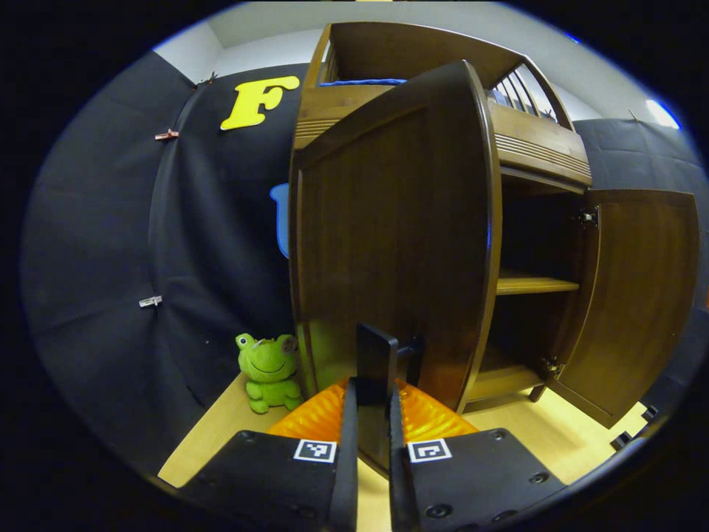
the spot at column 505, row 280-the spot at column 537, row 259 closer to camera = spot at column 505, row 280
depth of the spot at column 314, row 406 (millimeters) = 94
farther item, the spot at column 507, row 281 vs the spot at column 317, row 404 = spot at column 507, row 281
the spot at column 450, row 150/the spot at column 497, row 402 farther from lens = spot at column 497, row 402
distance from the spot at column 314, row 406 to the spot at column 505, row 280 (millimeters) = 435
